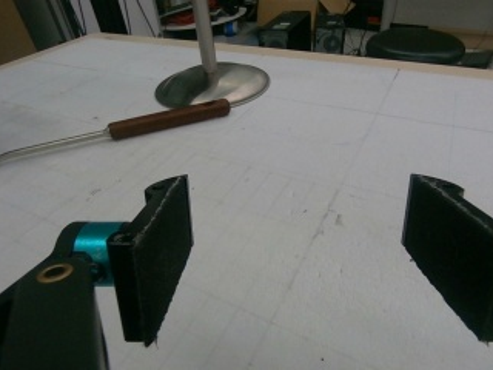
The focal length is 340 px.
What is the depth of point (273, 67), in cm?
47.4
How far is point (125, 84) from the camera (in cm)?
46.1
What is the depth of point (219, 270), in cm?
21.0
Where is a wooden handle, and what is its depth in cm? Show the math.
Pixel: (171, 119)
Edges: (110, 132), (229, 105)
Size in pixels = √((229 − 110)² + (132 − 105)²) = 122 px
Real size ≈ 12.3 cm
Depth = focal length × real size / size in pixels = 340 × 12.3 / 122 = 34.3 cm
